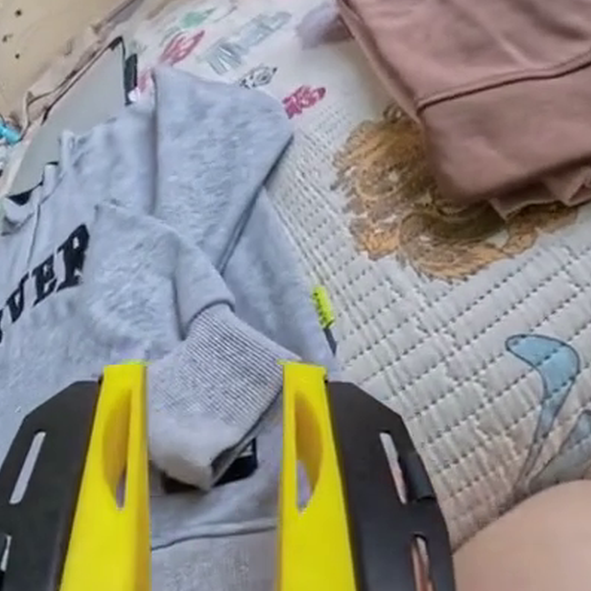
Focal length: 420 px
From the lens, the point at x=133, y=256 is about 13.8 inches away.
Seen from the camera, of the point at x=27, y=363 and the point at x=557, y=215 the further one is the point at x=27, y=363.
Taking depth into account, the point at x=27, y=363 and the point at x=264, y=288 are 12.4 inches apart.
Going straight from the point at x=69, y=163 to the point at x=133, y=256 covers 19.6 inches.
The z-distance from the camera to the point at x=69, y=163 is 27.7 inches.
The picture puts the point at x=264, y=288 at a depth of 11.6 inches.
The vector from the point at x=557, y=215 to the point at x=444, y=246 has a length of 3.0 inches.
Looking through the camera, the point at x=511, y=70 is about 10.0 inches away.
